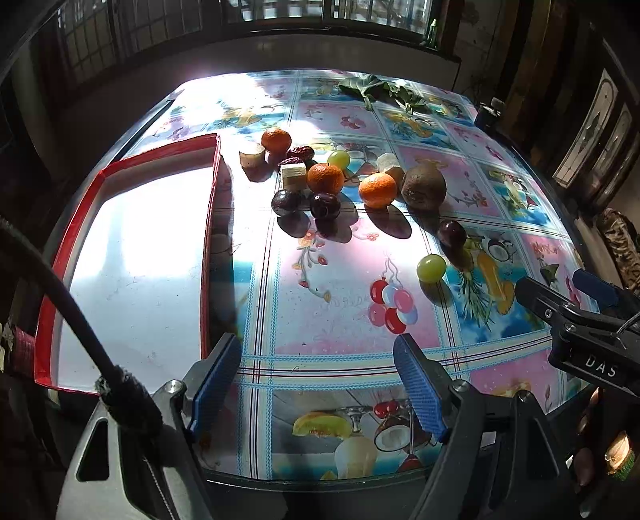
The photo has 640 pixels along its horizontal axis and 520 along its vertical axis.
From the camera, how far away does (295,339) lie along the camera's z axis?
0.541 ft

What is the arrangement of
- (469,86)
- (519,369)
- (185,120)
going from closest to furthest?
1. (519,369)
2. (185,120)
3. (469,86)

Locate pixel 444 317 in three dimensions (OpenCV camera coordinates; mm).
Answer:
(101, 37, 175)

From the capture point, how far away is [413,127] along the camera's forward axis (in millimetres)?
347

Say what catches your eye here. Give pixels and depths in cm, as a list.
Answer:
- green grape [339, 159]: 24.7 cm
- red-rimmed white tray [147, 267]: 18.5 cm

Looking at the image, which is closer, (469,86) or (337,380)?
(337,380)

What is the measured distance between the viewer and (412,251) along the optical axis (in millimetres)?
208

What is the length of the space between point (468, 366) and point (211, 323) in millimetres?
197

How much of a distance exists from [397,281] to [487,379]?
0.113 m

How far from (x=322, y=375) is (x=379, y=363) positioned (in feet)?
0.131

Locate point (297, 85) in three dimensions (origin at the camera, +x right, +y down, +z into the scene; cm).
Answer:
(-4.3, -40.5, 42.5)

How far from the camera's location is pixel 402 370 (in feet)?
0.346

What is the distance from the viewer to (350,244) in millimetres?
209

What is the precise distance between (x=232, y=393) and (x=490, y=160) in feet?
1.606

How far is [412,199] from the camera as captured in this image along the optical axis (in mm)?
222

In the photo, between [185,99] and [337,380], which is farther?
[185,99]

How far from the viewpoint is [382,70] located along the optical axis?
1.006 m

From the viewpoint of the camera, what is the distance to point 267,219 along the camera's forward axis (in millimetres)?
220
